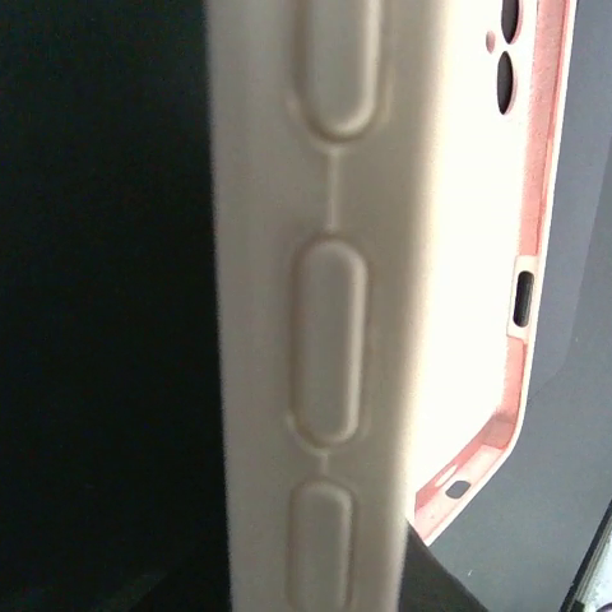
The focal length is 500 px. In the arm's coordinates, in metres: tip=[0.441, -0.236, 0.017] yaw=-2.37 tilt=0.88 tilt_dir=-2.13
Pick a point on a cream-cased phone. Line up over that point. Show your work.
Cream-cased phone: pixel (342, 385)
Going straight down, the gripper lands at: (282, 467)
Error right in the image ≈ -0.025 m (measured in the arm's xy plane; from this camera angle, the point appears right of the landing spot)
Error up in the image ≈ 0.036 m
Image right, in the arm's axes = (cos(yaw), sin(yaw)) = (cos(-2.37), sin(-2.37)) = (-0.717, -0.697)
Image up, in the arm's axes = (-sin(yaw), cos(yaw)) = (0.697, -0.717)
Move = error right × image right + error up × image up = -0.025 × (-0.717, -0.697) + 0.036 × (0.697, -0.717) = (0.043, -0.008) m
New position = tip + move = (0.441, -0.236) + (0.043, -0.008) = (0.484, -0.244) m
Distance to move = √(0.043² + (-0.008)²) = 0.044 m
Lined up already (within 0.02 m)? 0.044 ≥ 0.02, so no
